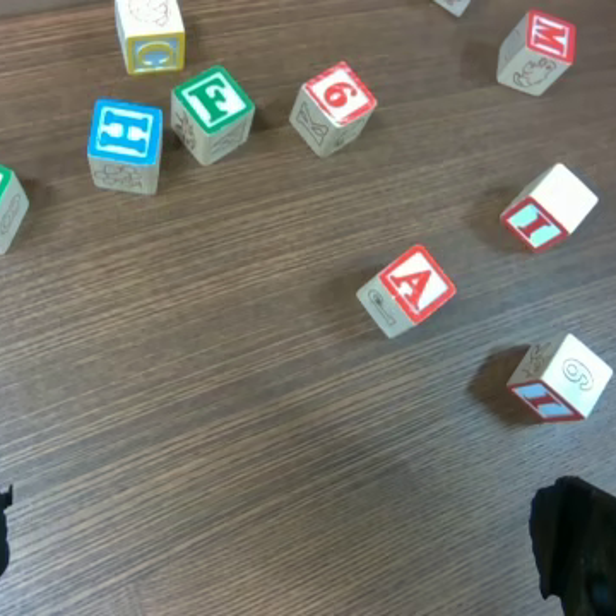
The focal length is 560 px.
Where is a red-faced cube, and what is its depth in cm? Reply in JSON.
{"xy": [334, 103], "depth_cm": 27.2}
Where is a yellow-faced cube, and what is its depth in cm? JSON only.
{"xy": [151, 41], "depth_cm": 26.9}
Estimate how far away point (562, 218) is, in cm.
28.1
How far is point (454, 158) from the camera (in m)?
0.315
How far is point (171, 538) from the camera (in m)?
0.235
